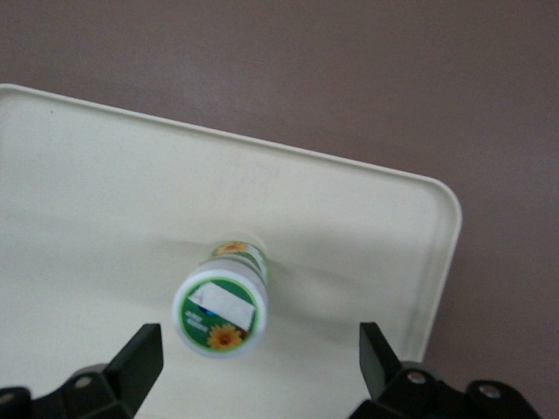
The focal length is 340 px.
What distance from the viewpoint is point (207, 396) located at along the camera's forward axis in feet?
0.94

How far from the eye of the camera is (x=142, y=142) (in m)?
0.26

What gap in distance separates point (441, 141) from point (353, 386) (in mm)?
217

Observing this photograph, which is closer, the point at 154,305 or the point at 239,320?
the point at 239,320

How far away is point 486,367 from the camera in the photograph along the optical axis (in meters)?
0.29

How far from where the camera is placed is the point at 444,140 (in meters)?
0.27

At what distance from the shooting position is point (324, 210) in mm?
270

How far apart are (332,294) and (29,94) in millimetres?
285

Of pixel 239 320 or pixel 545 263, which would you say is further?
pixel 545 263

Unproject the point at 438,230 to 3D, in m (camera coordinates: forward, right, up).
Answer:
(0.271, 0.125, -0.016)

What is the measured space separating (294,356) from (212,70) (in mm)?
242

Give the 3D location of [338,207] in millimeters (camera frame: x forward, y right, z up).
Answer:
(270, 44, 2)

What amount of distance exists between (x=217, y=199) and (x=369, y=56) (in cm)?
16.2

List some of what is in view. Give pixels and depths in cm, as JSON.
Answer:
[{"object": "tray", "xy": [87, 201], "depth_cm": 26.7}]

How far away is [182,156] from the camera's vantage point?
0.866 feet

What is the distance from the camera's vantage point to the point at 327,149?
10.47 inches

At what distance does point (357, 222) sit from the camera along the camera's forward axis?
10.69 inches
